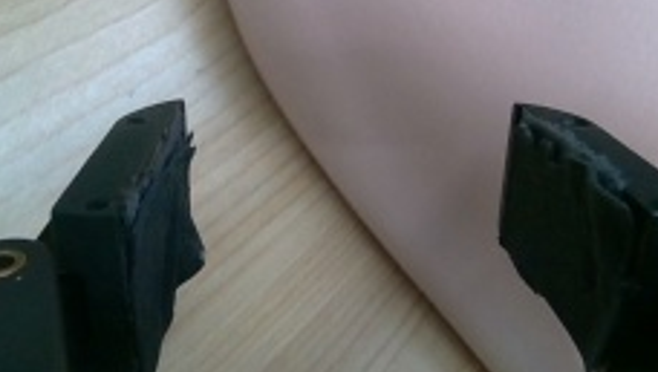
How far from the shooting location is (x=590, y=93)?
12.9 centimetres

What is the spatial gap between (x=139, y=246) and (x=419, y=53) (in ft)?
0.267

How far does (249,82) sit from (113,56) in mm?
35

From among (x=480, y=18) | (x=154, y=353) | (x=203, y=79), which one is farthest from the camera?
(x=203, y=79)

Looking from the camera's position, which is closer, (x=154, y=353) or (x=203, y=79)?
(x=154, y=353)

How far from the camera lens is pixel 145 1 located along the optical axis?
6.06 inches

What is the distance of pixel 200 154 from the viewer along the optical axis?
152 millimetres

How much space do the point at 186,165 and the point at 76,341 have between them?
0.039 m

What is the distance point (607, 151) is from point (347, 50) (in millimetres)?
68

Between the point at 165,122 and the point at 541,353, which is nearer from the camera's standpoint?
the point at 165,122

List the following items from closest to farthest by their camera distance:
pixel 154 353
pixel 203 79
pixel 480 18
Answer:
pixel 154 353 < pixel 480 18 < pixel 203 79

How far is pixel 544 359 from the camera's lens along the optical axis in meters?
0.150

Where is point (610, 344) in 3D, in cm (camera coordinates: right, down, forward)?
(3.5, 2.0, 8.2)

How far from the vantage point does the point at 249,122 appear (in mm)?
160

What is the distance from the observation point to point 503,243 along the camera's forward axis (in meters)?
0.111

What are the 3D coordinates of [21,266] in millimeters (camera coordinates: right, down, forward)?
(-34, 9, 68)

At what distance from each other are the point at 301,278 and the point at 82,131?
64mm

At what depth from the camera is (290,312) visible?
0.154 metres

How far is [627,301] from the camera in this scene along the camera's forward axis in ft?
0.259

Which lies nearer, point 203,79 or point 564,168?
point 564,168

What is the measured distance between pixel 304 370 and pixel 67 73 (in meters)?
0.090

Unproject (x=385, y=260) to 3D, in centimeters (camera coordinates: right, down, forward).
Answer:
(1.4, 2.0, 16.9)

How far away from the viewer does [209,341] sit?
144mm
